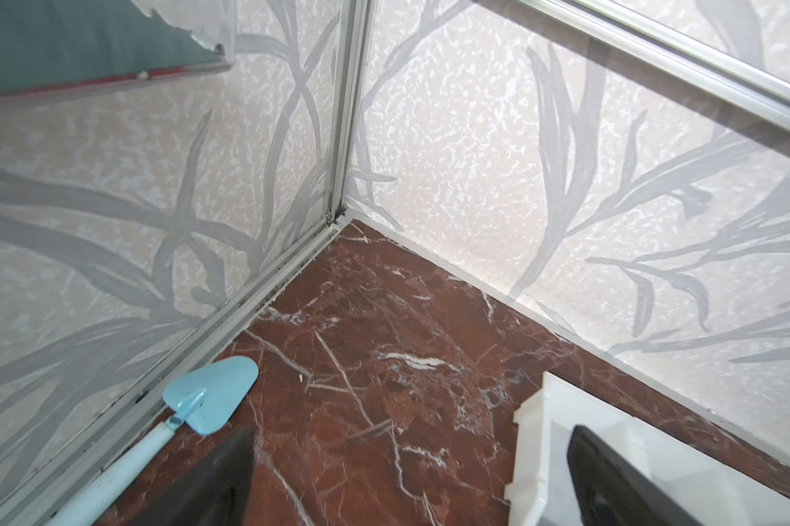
### The light blue trowel seen at (x=208, y=397) closer than 20 cm to the fingertips? (Y/N)
N.

